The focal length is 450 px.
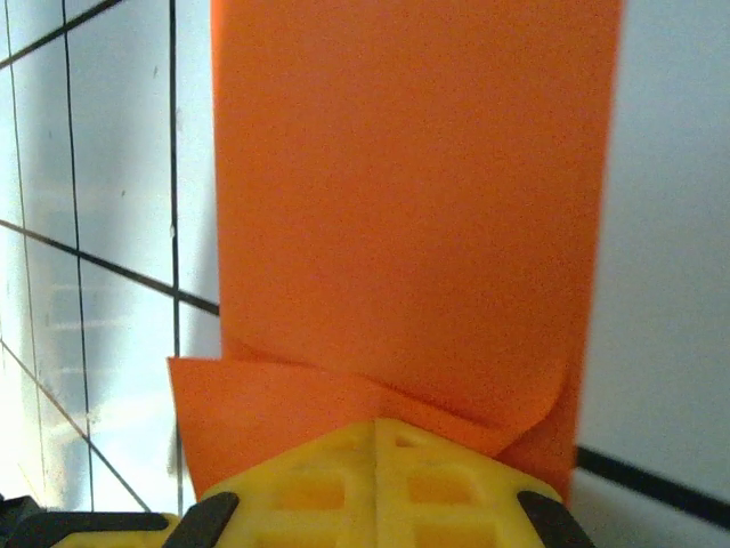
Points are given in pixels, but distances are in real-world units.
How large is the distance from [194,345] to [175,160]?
0.196ft

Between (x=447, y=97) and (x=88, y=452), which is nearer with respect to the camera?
(x=447, y=97)

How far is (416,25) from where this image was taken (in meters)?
0.080

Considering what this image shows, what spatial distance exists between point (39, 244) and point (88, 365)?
3.54 inches

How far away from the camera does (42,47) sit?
21.9 centimetres

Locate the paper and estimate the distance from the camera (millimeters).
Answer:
(411, 194), 84 millimeters

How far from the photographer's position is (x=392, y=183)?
0.087 meters

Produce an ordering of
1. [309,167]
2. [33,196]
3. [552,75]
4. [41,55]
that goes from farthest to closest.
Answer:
1. [33,196]
2. [41,55]
3. [309,167]
4. [552,75]

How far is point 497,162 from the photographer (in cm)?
7.3

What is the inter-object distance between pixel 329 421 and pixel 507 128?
0.072 m

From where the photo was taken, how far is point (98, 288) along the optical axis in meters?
0.201

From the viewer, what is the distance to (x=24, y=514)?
0.155 m

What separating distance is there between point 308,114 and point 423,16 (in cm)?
3.3

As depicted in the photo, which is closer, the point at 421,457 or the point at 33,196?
the point at 421,457

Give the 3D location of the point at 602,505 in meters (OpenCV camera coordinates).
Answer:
(0.036, 0.034, 0.067)

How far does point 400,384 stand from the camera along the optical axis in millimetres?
90

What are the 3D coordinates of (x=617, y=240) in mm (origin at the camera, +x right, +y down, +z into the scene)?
(35, -5, 62)

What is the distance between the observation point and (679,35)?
0.055 meters
